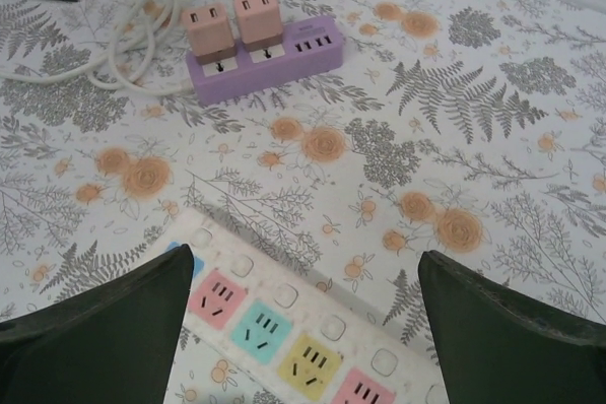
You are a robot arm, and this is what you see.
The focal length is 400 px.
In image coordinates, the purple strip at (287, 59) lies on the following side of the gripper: left.
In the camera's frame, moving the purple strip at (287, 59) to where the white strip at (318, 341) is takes 2.8cm to the right, 24.4cm down and 11.6cm back.
